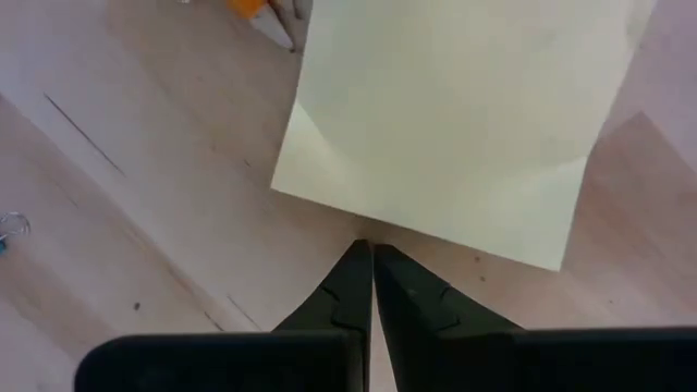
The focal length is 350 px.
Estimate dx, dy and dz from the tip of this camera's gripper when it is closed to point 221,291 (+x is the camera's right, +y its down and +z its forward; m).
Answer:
(-0.051, 0.012, 0.005)

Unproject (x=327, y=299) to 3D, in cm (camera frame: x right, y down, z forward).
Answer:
(-0.4, 2.0, 6.8)

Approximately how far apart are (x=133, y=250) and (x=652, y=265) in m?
0.153

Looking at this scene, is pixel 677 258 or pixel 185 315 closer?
pixel 677 258

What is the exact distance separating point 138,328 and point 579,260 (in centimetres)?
14.1

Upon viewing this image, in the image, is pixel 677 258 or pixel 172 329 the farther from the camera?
pixel 172 329

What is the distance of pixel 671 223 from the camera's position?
89 millimetres

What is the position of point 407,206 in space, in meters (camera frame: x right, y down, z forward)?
(0.017, 0.003, 0.097)

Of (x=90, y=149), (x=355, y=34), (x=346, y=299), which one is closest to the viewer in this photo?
(x=346, y=299)

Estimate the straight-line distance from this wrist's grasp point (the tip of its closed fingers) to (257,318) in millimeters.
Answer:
45

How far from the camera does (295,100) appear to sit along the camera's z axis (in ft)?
0.312

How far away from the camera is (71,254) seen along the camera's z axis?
0.121 meters

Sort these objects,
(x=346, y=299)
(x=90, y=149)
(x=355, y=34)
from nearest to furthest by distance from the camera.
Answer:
(x=346, y=299) → (x=355, y=34) → (x=90, y=149)

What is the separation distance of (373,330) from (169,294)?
6.8cm

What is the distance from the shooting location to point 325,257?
0.106 m

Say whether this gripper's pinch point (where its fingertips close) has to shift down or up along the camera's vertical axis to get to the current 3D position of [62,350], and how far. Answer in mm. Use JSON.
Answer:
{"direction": "down", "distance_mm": 39}

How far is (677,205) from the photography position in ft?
0.288

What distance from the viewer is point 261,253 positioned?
0.358 ft

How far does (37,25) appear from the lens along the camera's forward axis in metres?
0.103

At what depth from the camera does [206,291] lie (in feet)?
0.379

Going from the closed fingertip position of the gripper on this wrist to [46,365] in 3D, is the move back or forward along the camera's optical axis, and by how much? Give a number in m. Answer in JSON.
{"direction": "forward", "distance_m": 0.026}

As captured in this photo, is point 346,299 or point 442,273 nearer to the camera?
point 346,299

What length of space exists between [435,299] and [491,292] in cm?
4.0

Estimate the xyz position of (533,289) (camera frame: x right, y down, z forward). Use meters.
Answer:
(0.052, 0.026, 0.099)

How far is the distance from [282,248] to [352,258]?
0.027 meters

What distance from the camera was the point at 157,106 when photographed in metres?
0.103

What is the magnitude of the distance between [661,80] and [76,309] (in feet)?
0.618
